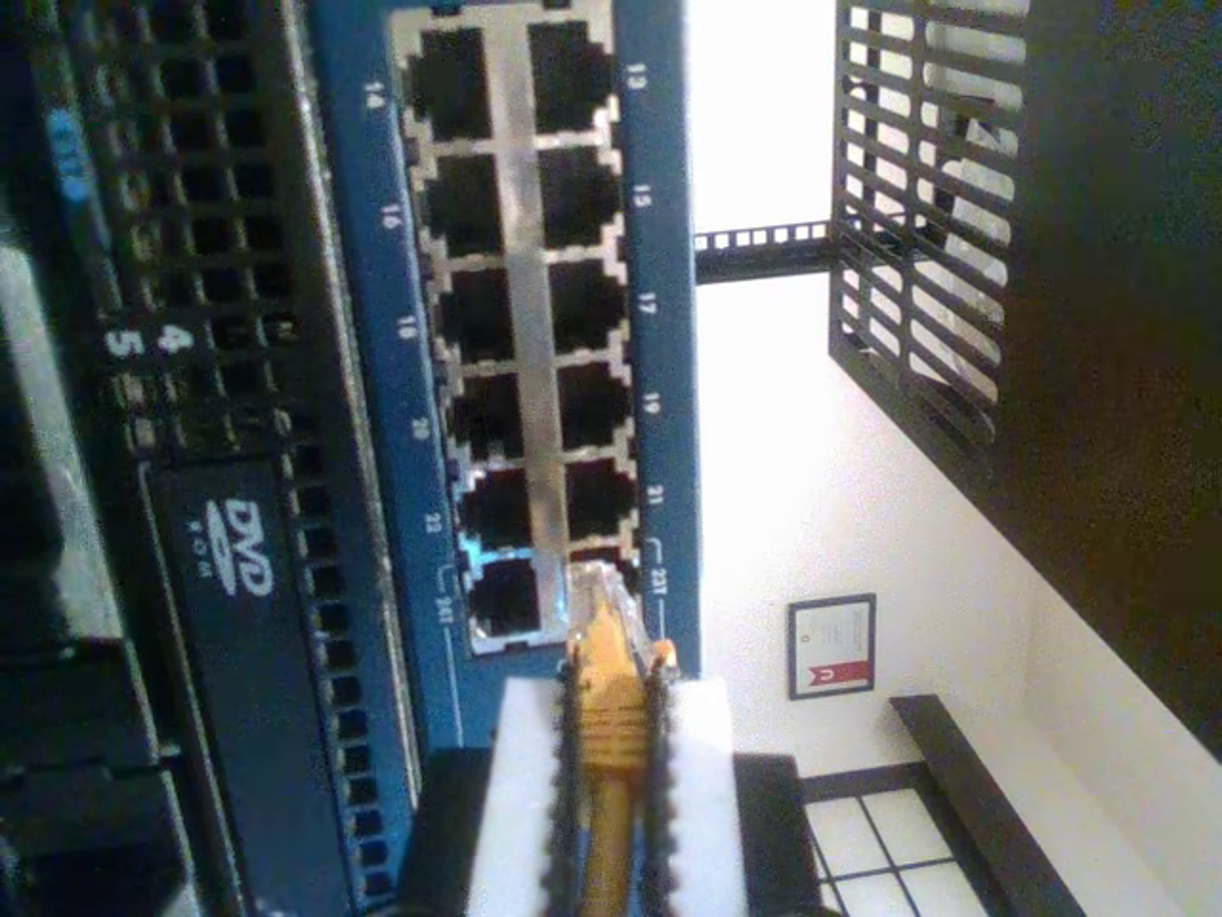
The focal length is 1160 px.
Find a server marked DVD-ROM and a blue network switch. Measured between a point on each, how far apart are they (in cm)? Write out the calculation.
Server marked DVD-ROM: pixel (251, 575), depth ≈ 14.5 cm
Blue network switch: pixel (659, 287), depth ≈ 15.0 cm
Offset in the image plane ≈ 6.3 cm
Depth offset = 15.0 − 14.5 = 0.5 cm
Straight-line distance = √(offset in the image plane² + depth offset²) = √(6.3² + 0.5²) = 6.3 cm
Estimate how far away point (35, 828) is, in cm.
15.6
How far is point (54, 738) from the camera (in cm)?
15.0
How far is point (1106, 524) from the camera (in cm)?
34.8
